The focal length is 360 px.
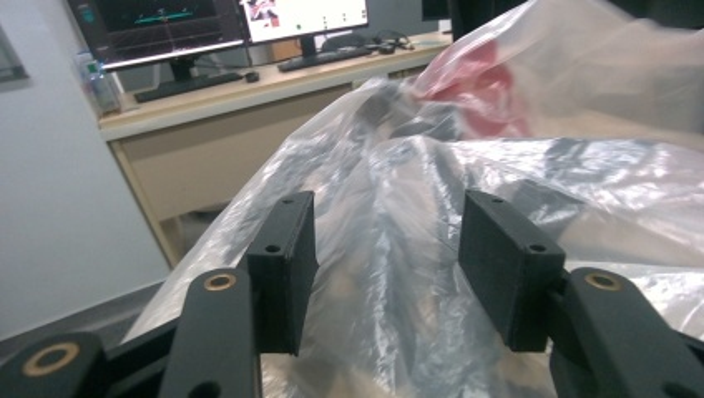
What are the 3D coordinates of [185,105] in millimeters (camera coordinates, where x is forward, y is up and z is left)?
(1273, 333, 597)

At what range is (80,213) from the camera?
4.062ft

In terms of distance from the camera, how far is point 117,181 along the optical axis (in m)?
1.251

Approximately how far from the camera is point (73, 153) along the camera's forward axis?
1161mm

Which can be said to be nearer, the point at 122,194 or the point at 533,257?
the point at 533,257

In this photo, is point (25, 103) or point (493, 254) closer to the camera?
point (493, 254)

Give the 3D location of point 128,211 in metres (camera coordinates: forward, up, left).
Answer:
(1.306, -0.045, 0.819)

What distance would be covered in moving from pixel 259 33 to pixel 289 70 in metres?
0.239

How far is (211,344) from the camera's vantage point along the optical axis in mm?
52

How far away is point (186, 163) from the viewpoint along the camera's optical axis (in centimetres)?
135.0

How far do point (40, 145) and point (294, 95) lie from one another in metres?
0.833

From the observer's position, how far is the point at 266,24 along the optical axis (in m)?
1.608

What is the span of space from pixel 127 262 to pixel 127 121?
0.545m

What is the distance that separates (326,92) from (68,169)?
3.071 ft

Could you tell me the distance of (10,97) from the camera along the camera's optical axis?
104.2 cm

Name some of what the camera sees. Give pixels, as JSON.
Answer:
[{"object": "bag", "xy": [391, 241]}]

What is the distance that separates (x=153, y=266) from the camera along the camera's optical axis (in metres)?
1.433

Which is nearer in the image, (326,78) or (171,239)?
(326,78)
